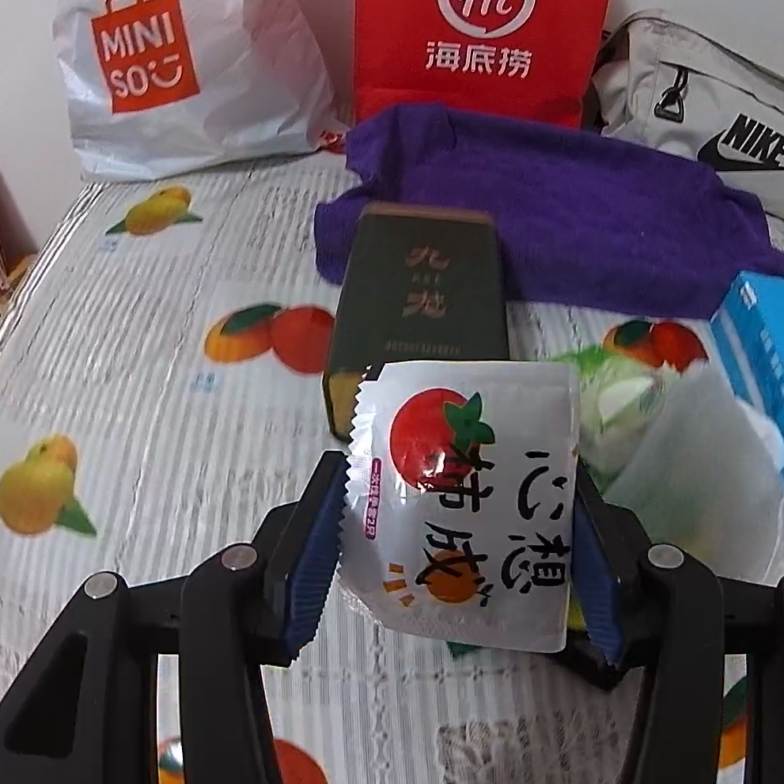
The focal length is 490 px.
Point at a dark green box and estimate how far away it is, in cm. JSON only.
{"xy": [420, 297], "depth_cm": 21.9}
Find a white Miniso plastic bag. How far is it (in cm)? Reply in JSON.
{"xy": [173, 27], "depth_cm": 24.9}
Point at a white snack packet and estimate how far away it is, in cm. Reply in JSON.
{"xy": [471, 487], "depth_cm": 9.5}
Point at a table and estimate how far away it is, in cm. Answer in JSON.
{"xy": [142, 391], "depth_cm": 23.5}
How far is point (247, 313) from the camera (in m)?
0.28
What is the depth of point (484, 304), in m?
0.22
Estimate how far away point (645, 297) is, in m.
0.31
